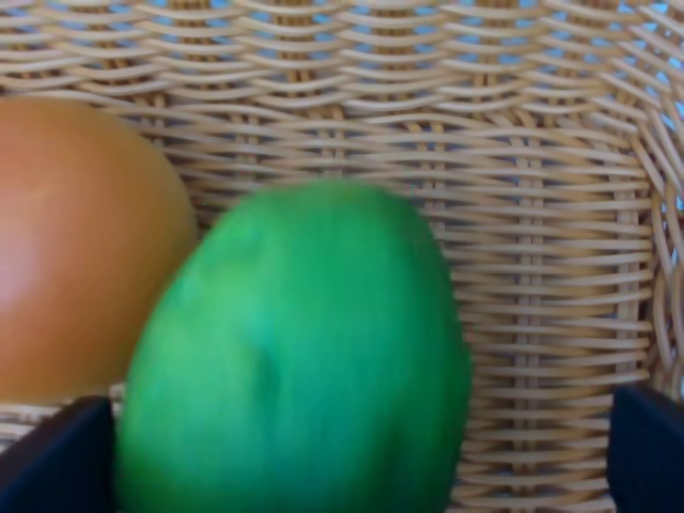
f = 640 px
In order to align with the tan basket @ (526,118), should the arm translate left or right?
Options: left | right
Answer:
right
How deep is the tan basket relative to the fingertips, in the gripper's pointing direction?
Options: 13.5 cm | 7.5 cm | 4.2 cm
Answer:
7.5 cm
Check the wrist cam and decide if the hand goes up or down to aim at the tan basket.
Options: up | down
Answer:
up
